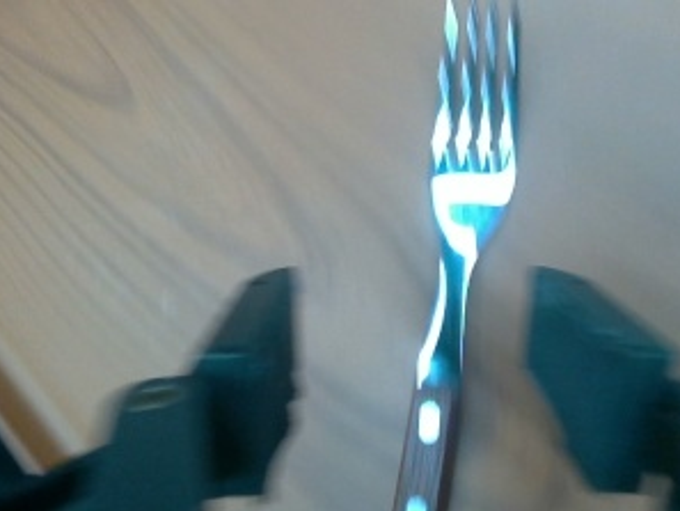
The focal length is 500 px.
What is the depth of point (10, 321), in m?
0.20
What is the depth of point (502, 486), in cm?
14.2
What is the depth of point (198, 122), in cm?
17.8
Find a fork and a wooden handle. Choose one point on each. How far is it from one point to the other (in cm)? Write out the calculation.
Fork: pixel (472, 147), depth ≈ 15.0 cm
Wooden handle: pixel (422, 491), depth ≈ 14.8 cm
Gap in the image plane ≈ 10.4 cm
Depth gap = 15.0 - 14.8 = 0.2 cm
Total distance = √(gap in the image plane² + depth gap²) = √(10.4² + 0.2²) = 10.4 cm
